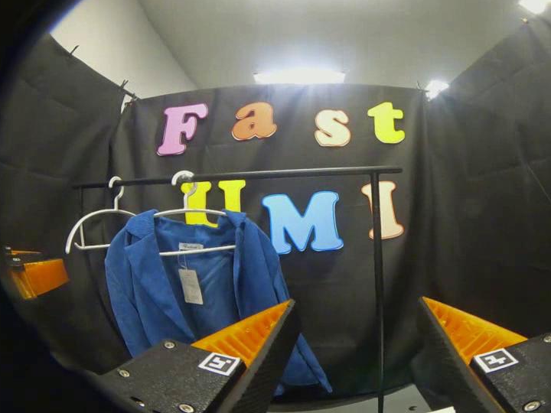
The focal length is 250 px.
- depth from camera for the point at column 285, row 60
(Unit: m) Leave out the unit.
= 2.26
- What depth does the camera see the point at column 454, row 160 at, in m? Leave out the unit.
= 0.84
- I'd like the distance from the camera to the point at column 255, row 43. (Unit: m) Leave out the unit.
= 2.02
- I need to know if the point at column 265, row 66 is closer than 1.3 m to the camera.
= Nope
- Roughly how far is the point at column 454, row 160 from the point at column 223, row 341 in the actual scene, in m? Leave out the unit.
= 1.13
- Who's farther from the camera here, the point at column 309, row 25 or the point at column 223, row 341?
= point at column 309, row 25
